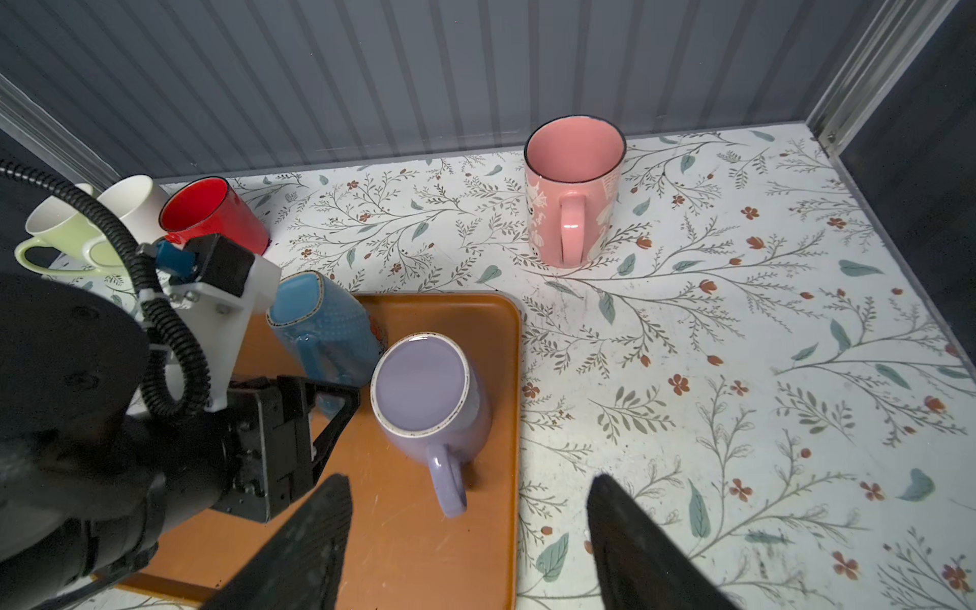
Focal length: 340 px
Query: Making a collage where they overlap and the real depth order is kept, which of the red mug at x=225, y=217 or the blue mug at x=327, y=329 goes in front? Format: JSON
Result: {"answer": "the blue mug"}
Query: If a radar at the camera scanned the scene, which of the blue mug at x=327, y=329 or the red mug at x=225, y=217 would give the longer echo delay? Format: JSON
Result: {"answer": "the red mug"}
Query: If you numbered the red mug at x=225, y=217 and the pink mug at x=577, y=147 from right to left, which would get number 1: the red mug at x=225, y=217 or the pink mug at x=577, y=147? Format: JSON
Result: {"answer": "the pink mug"}
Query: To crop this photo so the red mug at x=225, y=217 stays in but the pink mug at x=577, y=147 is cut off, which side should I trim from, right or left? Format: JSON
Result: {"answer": "right"}
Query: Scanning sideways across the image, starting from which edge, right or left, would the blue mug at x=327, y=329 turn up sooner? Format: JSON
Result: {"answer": "left"}
